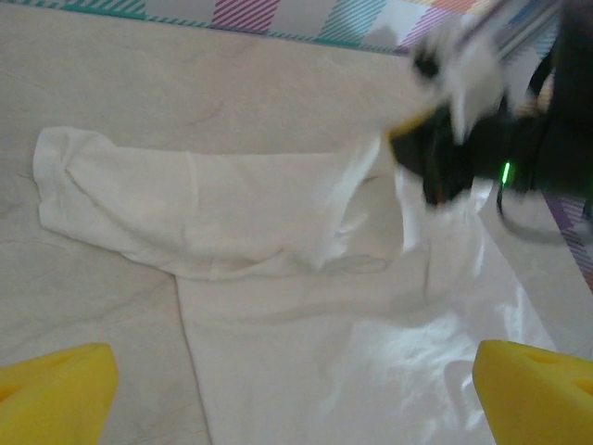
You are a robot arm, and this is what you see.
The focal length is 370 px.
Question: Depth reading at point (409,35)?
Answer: Approx. 63.9 cm

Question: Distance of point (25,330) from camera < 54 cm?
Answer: Yes

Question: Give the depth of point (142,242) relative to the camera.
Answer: Approx. 34.8 cm

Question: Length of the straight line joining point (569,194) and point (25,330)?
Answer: Approx. 40.6 cm

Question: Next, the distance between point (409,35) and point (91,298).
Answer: Approx. 64.1 cm

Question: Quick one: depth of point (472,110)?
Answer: Approx. 26.6 cm

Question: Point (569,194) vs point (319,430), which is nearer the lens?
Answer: Point (569,194)

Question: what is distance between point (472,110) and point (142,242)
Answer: Approx. 30.5 cm

